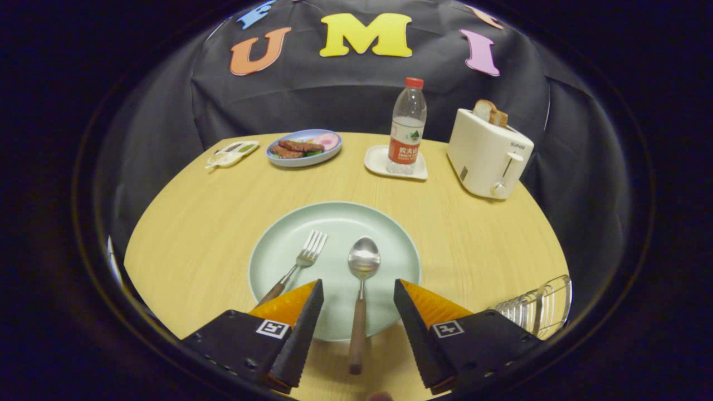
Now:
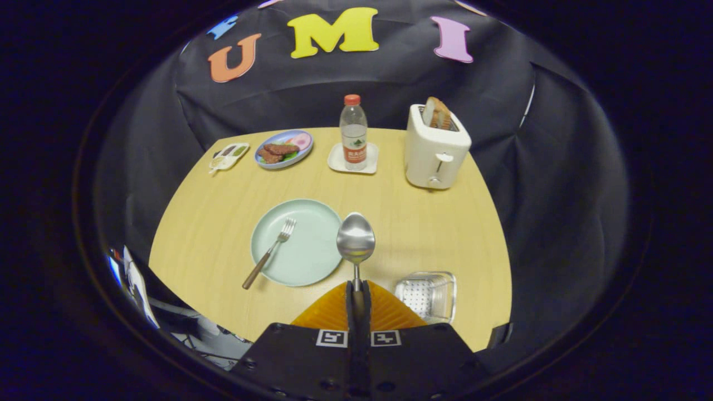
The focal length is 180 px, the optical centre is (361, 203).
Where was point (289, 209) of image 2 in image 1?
[320, 216]
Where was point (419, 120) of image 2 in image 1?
[479, 118]
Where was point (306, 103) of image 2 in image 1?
[330, 106]
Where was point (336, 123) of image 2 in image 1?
[361, 132]
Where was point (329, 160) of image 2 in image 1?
[366, 161]
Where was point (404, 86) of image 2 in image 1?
[438, 95]
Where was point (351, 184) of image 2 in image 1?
[397, 190]
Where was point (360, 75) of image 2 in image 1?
[391, 80]
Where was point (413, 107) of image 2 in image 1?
[461, 110]
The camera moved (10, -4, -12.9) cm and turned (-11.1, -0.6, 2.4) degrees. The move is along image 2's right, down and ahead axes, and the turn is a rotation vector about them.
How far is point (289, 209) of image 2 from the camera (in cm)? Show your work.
In image 1: (320, 216)
Lens distortion: small
Corrected for the turn = (320, 216) rotated by (11.1, 0.6, -2.4) degrees = (322, 183)
Parallax in x = 322 - 289 = 33 px
Pixels from centre = 322 - 361 = -39 px
Depth = (focal length * move right - pixels from centre * move ahead) / parallax = (180 * 10 - (-39) * (-12.9)) / 33 = (1800 - 503.1) / 33 = 1296.9 / 33 = 39.3 cm
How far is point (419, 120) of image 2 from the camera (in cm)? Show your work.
In image 1: (479, 118)
Lens distortion: too large to triangulate
Depth ~ 34.4 cm
